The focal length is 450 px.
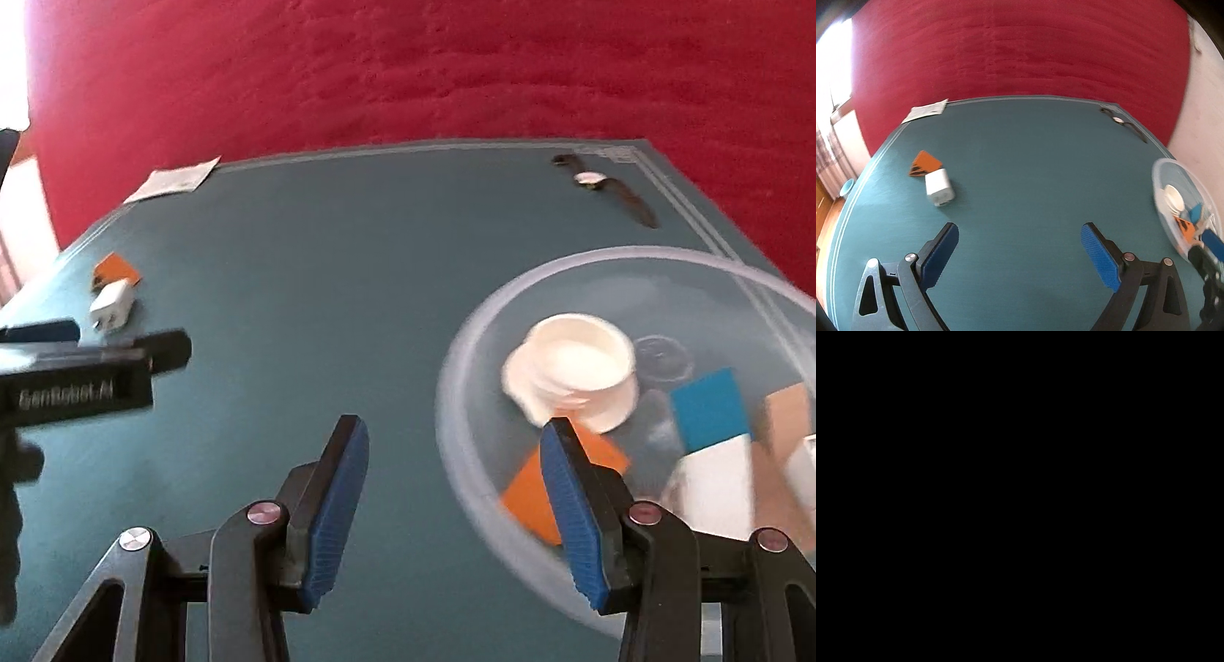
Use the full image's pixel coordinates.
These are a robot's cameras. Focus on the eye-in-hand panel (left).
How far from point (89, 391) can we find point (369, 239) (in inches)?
10.95

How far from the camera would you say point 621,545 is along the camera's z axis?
0.220 ft

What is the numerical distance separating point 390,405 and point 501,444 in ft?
0.204

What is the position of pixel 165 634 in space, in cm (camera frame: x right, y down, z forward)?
(-4.3, 5.3, 5.7)

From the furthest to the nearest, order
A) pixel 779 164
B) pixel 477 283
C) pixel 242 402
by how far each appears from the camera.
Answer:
pixel 779 164 > pixel 477 283 > pixel 242 402

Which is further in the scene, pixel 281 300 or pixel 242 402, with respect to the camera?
pixel 281 300

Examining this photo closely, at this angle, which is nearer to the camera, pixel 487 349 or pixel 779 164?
pixel 487 349

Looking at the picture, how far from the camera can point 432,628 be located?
134mm

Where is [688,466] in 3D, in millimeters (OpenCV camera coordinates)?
(95, 48, 129)

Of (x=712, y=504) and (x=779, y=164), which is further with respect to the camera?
(x=779, y=164)

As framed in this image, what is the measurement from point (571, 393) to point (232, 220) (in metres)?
0.401

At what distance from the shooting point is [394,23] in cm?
51.0

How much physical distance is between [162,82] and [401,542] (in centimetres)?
77.8

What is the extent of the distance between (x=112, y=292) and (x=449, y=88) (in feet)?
1.588

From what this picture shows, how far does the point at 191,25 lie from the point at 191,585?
0.770 meters

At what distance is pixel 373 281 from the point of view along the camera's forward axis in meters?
0.318

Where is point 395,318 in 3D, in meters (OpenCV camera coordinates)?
(-0.008, -0.008, 0.281)

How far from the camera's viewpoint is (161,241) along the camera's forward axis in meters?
0.443

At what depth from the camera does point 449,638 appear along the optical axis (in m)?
0.131

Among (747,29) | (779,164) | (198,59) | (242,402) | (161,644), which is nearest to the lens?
(161,644)

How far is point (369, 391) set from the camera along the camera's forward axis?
234 mm

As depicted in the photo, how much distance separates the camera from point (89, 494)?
0.188 meters

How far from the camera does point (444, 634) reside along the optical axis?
0.131 metres
